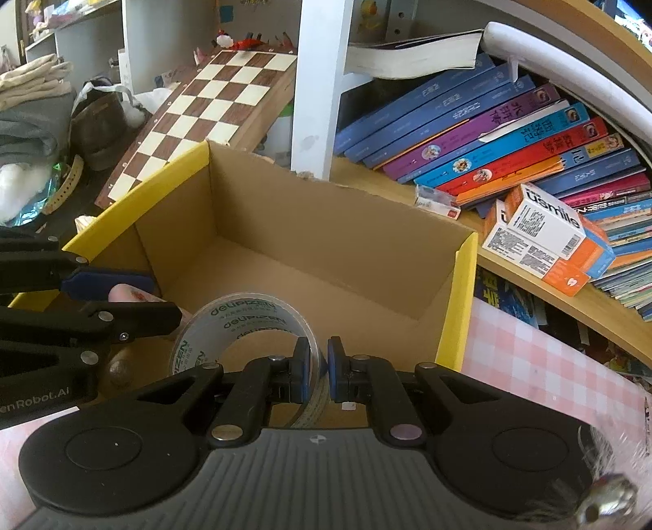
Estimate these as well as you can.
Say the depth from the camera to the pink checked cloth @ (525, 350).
10.6 inches

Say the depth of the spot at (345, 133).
14.1 inches

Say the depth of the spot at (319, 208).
9.4 inches

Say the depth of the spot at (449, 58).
8.0 inches

